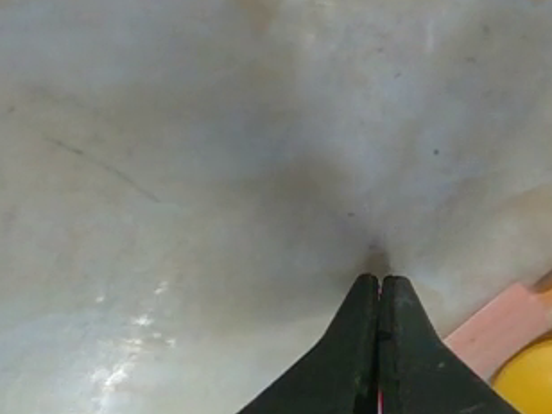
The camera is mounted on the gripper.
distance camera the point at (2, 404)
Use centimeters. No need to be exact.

That's 15 cm.

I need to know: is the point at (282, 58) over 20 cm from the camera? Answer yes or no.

No.

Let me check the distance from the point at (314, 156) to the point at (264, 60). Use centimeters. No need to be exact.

It comes to 2 cm.

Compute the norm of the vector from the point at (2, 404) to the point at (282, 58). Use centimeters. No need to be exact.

It's about 8 cm.

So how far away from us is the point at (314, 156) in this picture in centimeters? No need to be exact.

13 cm.

